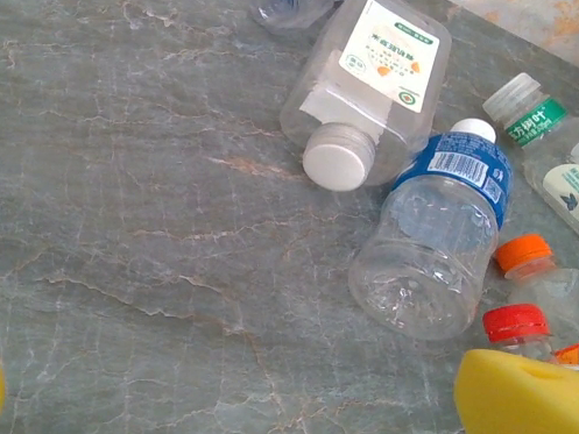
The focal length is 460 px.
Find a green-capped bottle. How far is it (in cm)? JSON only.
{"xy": [560, 143], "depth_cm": 34.1}
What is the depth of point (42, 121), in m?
0.25
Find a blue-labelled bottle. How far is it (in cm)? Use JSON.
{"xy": [418, 274], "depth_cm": 22.2}
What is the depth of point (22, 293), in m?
0.21
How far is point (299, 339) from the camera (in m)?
0.24
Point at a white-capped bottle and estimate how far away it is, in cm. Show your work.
Location: (361, 102)
Endpoints: (307, 63), (430, 127)
Size in the image = sqrt((430 - 307)^2 + (127 - 63)^2) = 139 px
True size ≈ 8.4 cm
Distance = focal length * true size / size in the image = 460 * 8.4 / 139 = 27.8 cm
